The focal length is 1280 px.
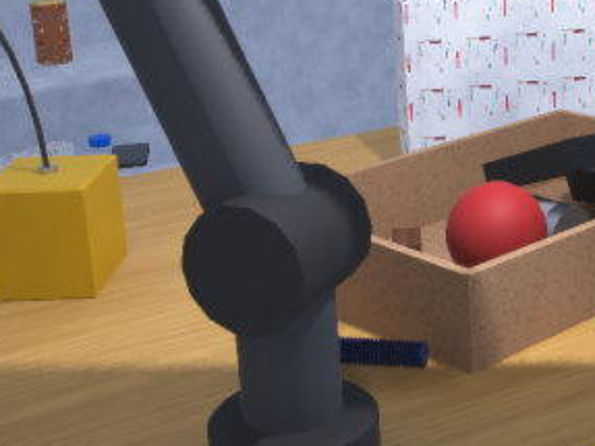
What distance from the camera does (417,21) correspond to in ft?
4.166

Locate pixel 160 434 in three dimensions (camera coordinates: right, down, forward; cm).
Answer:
(-8.6, 13.7, 87.3)

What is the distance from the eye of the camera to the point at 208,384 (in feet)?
3.068

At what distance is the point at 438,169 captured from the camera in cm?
119.3

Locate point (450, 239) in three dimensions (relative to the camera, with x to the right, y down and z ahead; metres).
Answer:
(0.117, 0.013, 0.982)

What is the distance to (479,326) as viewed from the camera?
0.902 meters

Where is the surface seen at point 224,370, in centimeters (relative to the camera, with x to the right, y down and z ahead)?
(-5.0, 10.5, 95.5)

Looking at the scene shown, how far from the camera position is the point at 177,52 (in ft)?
2.402

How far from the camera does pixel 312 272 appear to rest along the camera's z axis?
0.727 m

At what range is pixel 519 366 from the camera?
91.3 cm

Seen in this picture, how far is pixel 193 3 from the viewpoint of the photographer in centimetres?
73.6

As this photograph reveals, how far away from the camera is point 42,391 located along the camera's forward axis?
952 mm
